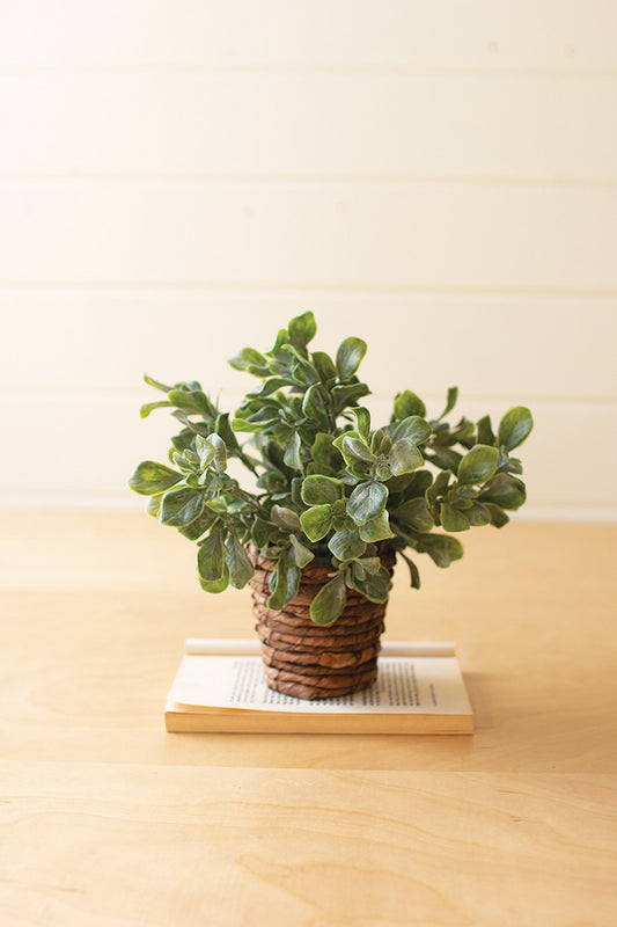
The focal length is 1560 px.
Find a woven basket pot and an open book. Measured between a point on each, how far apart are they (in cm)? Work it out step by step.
Woven basket pot: at (313, 643), depth ≈ 96.2 cm
Open book: at (261, 708), depth ≈ 97.4 cm
Offset across the image ≈ 5.3 cm
Depth offset = 97.4 - 96.2 = 1.2 cm
Straight-line distance = √(offset across the image² + depth offset²) = √(5.3² + 1.2²) = 5.4 cm
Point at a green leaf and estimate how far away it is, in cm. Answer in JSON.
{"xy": [329, 601], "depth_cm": 92.6}
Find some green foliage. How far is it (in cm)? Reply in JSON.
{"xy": [327, 475], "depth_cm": 92.8}
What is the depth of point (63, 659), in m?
1.095
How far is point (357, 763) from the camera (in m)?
0.938
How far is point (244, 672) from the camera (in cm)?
103.3
